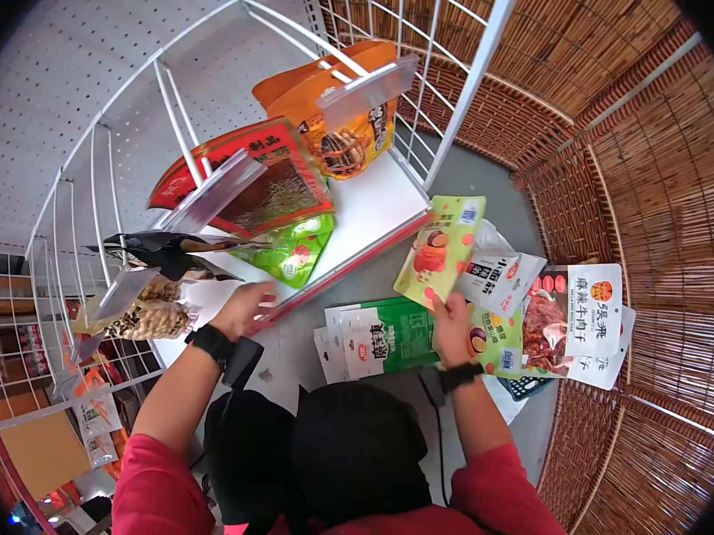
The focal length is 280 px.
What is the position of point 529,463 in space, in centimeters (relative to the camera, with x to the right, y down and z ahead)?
(53.4, 59.9, 55.1)

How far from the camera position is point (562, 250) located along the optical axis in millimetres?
503

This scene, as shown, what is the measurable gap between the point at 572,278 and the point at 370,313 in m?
0.435

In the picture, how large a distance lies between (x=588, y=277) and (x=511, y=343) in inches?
7.98

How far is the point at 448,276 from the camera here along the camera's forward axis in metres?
0.464

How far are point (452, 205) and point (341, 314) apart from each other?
332mm

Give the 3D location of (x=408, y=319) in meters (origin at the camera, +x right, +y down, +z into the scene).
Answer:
(0.116, 0.116, 0.604)

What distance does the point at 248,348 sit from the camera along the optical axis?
317mm

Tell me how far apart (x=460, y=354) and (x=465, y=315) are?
0.071 meters

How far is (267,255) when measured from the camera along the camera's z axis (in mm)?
479

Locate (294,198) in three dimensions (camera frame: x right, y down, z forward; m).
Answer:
(-0.084, -0.093, 0.352)

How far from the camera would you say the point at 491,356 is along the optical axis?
48.1cm

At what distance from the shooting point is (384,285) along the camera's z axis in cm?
66.5

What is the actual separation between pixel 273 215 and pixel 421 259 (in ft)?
0.937

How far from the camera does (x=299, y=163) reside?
274 mm

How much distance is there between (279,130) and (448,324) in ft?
1.215

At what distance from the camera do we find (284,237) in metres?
0.471

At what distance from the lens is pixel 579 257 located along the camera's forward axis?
1.461 feet
